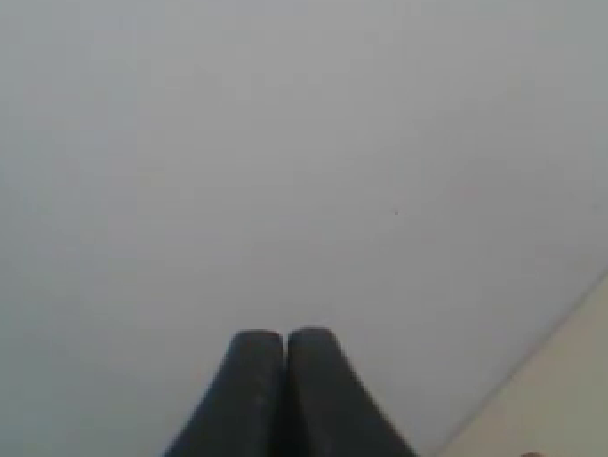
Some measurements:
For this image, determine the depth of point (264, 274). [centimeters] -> Roughly 74.2 cm
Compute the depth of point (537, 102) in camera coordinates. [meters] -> Roughly 0.654 m
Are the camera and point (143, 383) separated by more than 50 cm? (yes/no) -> Yes
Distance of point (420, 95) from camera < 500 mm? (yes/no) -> No
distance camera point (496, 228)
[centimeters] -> Roughly 70.1 cm
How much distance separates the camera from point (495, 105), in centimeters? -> Roughly 65.9 cm
